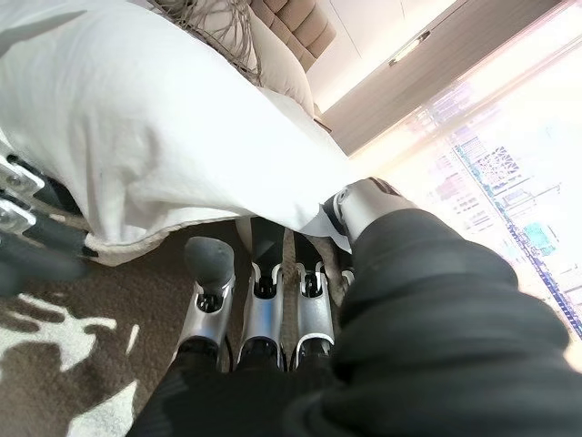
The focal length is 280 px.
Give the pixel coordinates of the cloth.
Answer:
[181,137]

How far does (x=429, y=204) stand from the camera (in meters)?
2.72

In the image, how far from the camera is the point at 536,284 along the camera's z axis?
8.250 feet
